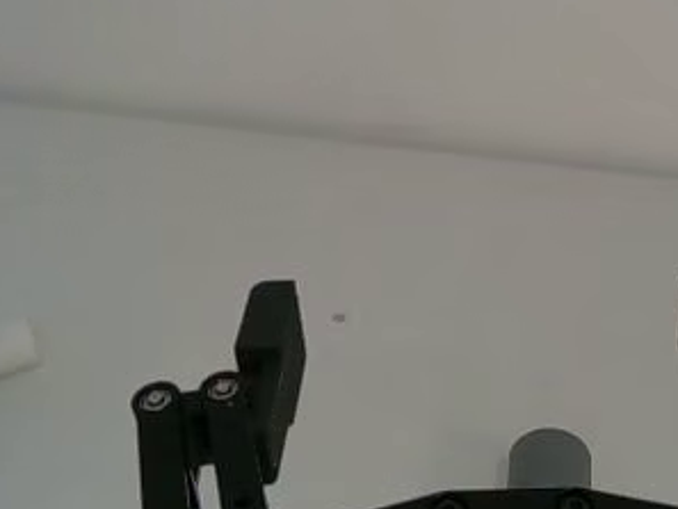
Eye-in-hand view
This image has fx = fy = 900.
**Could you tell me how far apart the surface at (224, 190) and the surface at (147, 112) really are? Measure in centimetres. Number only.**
10.6

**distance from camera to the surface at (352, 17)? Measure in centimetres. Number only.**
45.8

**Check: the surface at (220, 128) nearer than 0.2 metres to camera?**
Nope

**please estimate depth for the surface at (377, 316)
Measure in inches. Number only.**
15.0

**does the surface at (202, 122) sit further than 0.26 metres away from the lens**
Yep

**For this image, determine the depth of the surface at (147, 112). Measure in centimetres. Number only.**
53.3

